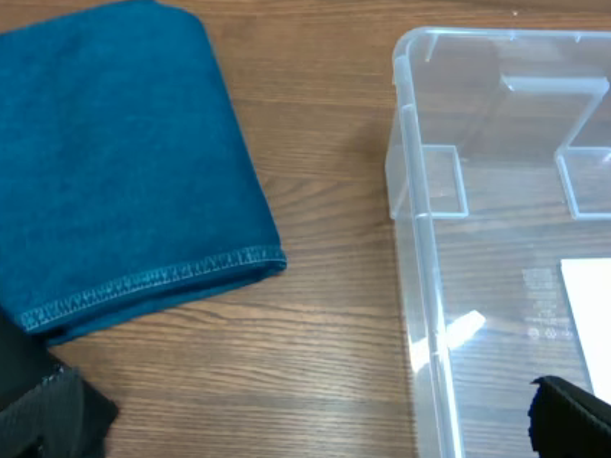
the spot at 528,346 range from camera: 0.380 m
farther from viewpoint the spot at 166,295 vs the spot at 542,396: the spot at 166,295
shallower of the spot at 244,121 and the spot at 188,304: the spot at 188,304
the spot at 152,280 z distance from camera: 0.347 m
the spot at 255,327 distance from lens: 0.380 m
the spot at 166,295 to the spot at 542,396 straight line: 0.317 m
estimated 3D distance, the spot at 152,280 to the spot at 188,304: 0.048 m
